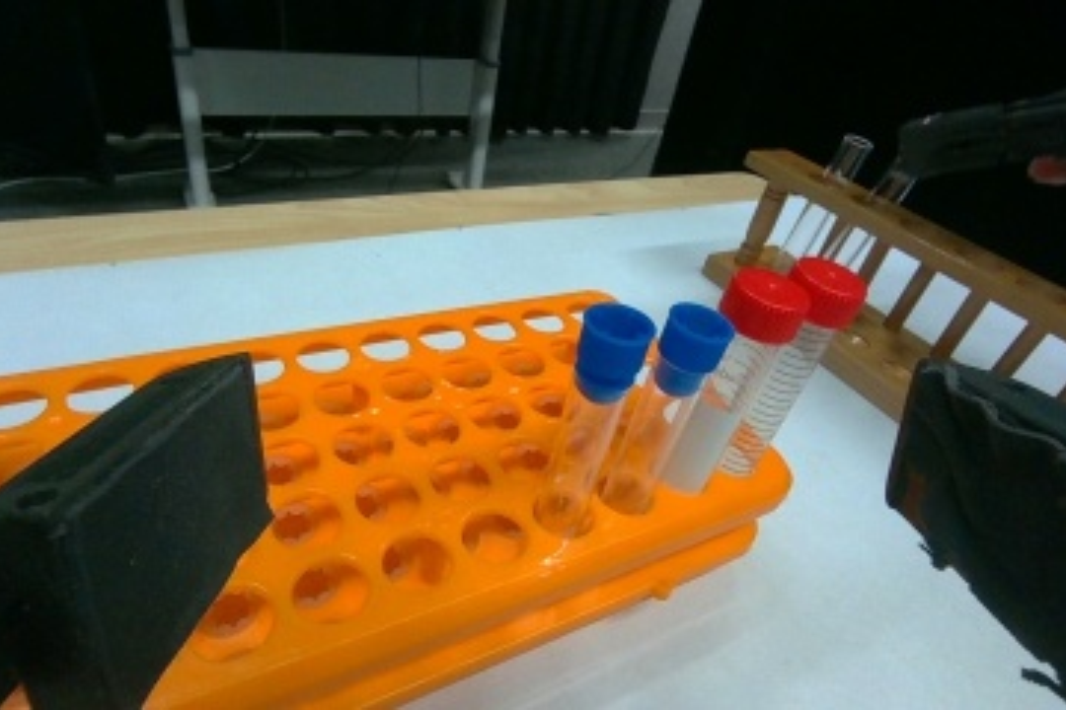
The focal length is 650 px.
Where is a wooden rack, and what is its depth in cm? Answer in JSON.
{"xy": [875, 353], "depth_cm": 35.7}
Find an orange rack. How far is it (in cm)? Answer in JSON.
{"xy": [404, 581], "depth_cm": 16.8}
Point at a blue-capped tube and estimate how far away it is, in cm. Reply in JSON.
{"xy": [617, 332], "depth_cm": 14.8}
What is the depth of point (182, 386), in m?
0.076
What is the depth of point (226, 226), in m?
0.419
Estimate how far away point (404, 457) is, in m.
0.193
